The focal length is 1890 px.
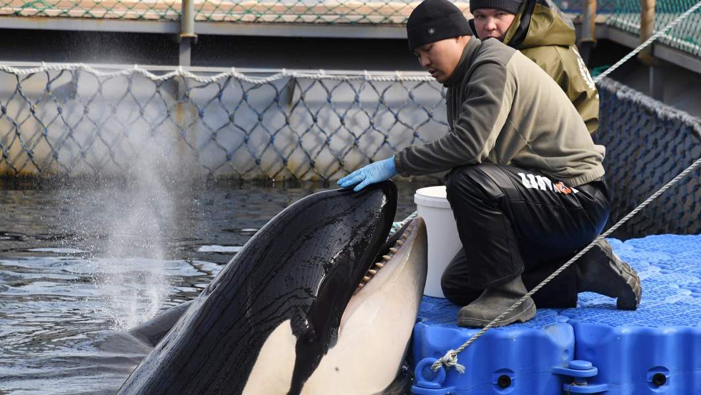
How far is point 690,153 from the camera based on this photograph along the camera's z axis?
13282mm

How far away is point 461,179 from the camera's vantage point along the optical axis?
697 centimetres

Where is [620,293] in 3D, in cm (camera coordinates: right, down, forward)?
(108, 38, 754)

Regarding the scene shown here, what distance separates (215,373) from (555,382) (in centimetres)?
156

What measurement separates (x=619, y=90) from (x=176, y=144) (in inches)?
175

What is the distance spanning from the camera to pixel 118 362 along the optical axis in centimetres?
864

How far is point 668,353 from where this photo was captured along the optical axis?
274 inches

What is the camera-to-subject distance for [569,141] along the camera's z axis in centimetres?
734

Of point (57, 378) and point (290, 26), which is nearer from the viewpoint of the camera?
point (57, 378)

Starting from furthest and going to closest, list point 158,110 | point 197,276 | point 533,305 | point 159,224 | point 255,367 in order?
point 158,110, point 159,224, point 197,276, point 533,305, point 255,367

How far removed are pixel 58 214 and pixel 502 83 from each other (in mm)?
9158

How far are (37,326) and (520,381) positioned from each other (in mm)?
3926

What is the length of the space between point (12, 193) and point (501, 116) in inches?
423

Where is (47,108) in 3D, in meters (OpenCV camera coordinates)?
(-2.95, -0.87, 18.42)

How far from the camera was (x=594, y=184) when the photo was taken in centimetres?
742

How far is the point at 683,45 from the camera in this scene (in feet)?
53.7

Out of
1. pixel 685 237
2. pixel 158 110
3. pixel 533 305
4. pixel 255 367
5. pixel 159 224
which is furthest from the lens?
pixel 158 110

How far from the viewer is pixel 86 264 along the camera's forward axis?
1287 centimetres

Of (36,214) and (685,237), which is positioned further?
(36,214)

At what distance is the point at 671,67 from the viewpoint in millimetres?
18657

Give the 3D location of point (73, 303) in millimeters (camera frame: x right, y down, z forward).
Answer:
(-1639, 625, 11194)

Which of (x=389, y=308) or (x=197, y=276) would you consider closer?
(x=389, y=308)

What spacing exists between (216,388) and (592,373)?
5.24ft
